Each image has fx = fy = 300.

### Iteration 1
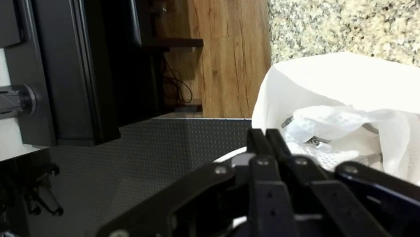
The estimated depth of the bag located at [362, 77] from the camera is 23.6 centimeters.
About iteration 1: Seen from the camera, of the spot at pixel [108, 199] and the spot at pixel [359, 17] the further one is the spot at pixel [108, 199].

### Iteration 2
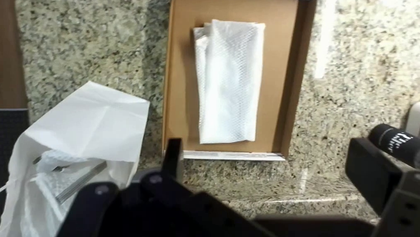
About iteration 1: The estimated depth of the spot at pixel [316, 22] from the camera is 53.8 centimeters.
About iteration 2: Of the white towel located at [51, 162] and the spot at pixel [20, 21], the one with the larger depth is the spot at pixel [20, 21].
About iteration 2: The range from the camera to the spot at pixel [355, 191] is 85.1 centimeters.
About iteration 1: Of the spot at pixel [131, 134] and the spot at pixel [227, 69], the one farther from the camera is the spot at pixel [131, 134].
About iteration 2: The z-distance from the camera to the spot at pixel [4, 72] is 144.4 centimeters.
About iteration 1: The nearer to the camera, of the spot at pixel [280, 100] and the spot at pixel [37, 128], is the spot at pixel [280, 100].
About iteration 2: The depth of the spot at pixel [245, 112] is 71.6 centimeters.
